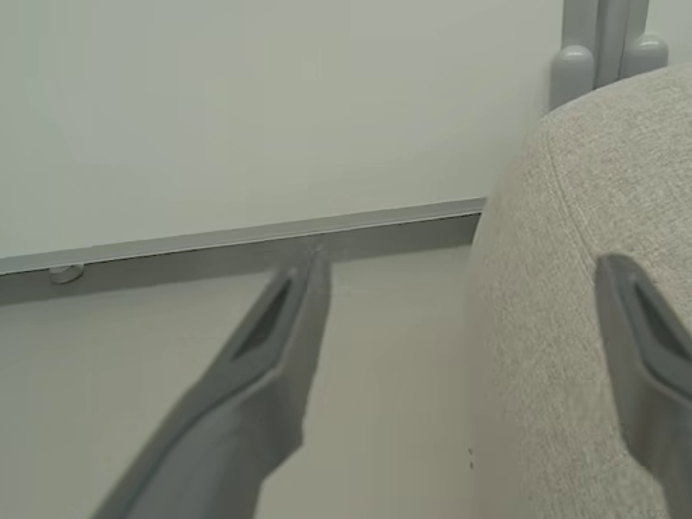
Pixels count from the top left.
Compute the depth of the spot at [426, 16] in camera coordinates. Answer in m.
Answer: 0.541 m
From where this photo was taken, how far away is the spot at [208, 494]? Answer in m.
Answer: 0.072 m
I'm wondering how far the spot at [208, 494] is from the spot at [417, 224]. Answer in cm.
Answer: 69.9 cm
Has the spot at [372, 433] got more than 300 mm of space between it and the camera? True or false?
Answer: True
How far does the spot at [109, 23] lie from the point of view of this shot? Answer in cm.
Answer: 54.9 cm
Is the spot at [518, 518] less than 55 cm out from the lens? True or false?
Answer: True
